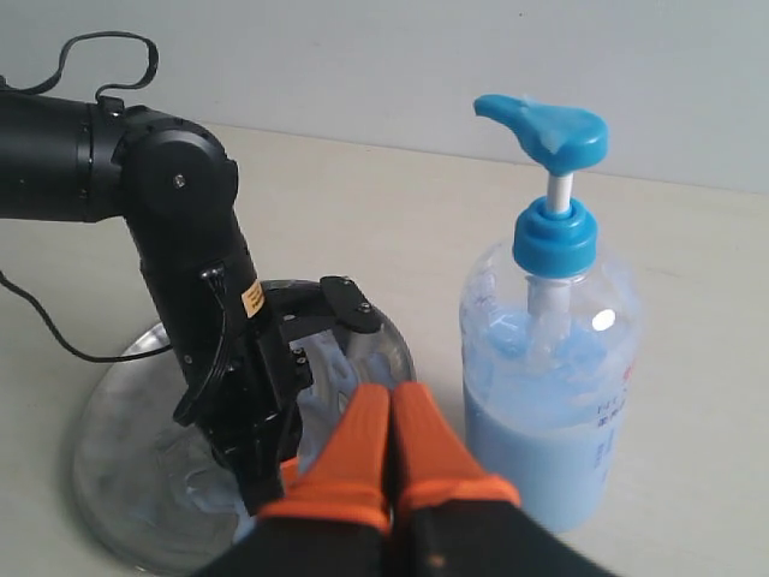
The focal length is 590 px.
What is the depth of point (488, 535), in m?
0.069
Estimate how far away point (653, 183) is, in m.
0.623
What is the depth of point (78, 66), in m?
0.870
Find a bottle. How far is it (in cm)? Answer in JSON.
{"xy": [553, 398], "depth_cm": 27.5}
